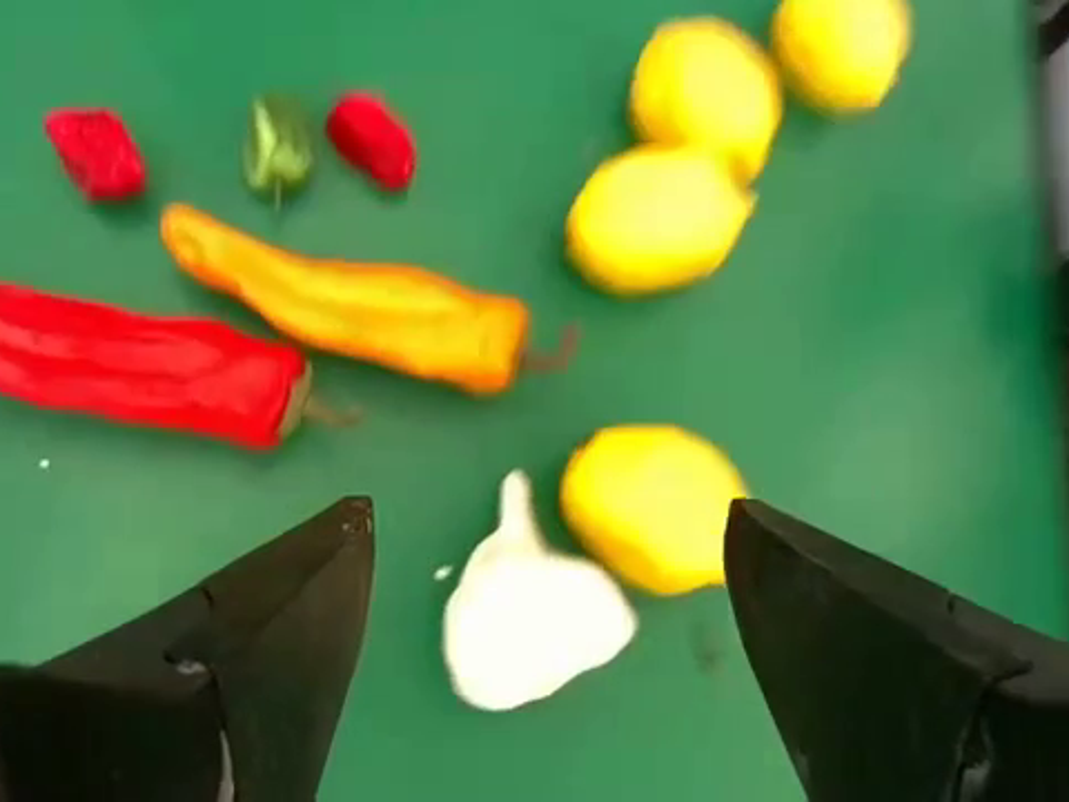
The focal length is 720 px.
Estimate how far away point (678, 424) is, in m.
0.29
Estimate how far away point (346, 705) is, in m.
0.23
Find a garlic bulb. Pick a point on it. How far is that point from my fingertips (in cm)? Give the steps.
Where the fingertips would meet: at (552, 535), depth ≈ 11.0 cm
Garlic bulb: at (531, 618), depth ≈ 21.3 cm
Ahead = object depth - fingertip depth = 21.3 - 11.0 = 10.3 cm
Right of the fingertips ≈ 0.3 cm
Down from the fingertips ≈ 4.3 cm
Total distance = √(ahead² + right² + down²) = √(10.3² + 0.3² + 4.3²) = 11.2 cm
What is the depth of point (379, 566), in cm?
24.0
